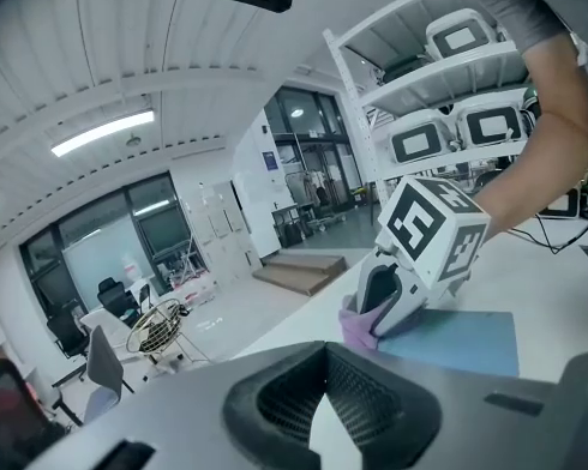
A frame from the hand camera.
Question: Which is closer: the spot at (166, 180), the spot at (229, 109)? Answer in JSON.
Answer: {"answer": "spot at (229, 109)"}

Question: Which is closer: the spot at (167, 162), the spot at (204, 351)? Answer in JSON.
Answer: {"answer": "spot at (204, 351)"}

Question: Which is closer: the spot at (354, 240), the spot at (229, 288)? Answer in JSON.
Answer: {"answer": "spot at (354, 240)"}

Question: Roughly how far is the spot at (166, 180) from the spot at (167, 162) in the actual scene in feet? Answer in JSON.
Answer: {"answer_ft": 1.3}

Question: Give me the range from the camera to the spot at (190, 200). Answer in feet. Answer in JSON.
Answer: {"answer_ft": 9.6}

